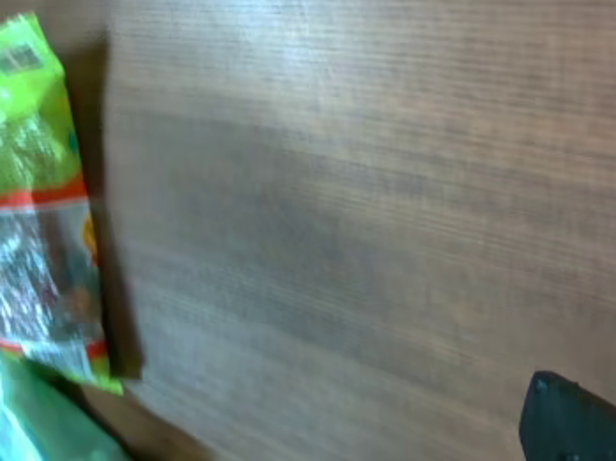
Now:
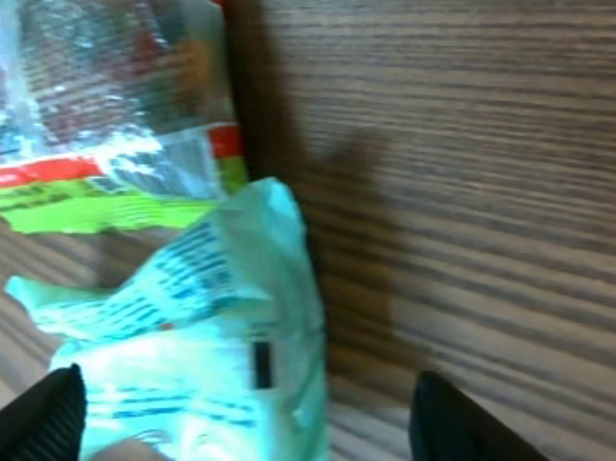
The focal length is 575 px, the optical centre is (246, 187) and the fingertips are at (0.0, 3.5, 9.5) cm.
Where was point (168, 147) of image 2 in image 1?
[62, 351]
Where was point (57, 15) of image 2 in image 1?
out of view
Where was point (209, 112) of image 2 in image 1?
[86, 330]
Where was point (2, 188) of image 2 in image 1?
out of view
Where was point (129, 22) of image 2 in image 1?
[39, 280]
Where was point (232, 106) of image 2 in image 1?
[101, 325]
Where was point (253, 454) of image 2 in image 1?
out of view
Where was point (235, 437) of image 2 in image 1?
out of view
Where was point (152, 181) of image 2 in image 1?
[54, 363]
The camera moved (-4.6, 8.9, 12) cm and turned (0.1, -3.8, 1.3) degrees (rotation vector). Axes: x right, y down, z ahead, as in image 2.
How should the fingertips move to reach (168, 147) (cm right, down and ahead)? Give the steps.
Match in image 1: (62, 351)
Lens distortion: small
With the camera's turn undone = (62, 351) rotated by (-0.1, 3.8, -1.3) degrees = (107, 353)
Disparity in y = 353 − 147 = 206 px
Pixels from centre = 353 − 187 = 166 px
Depth = (focal length × move down − pixels from centre × move ahead) ÷ disparity = (575 × 8.9 − 166 × 12) ÷ 206 = (5117.5 − 1992) ÷ 206 = 3125.5 ÷ 206 = 15.2 cm
Right of the camera = (x − centre x) × depth ÷ focal length = (168 − 246) × 15.2 ÷ 575 = -2.1 cm
Down from the camera = (y − centre y) × depth ÷ focal length = (147 − 187) × 15.2 ÷ 575 = -1.1 cm
From the fingertips = (right, down, depth) − fingertips = (-2.1, -1.1, 15.2) − (0.0, 3.5, 9.5) = (-2.1, -4.6, 5.7) cm
Between the fingers? no
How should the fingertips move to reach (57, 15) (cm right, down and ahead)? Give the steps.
Match in image 1: out of view, so can't triangulate
Depth by eye ≈ 16.2 cm
Right of the camera = (x − centre x) × depth ÷ focal length = (57 − 246) × 16.2 ÷ 575 = -5.3 cm
Down from the camera = (y − centre y) × depth ÷ focal length = (15 − 187) × 16.2 ÷ 575 = -4.8 cm
From the fingertips = (right, down, depth) − fingertips = (-5.3, -4.8, 16.2) − (0.0, 3.5, 9.5) = (-5.3, -8.3, 6.7) cm
Between the fingers? no
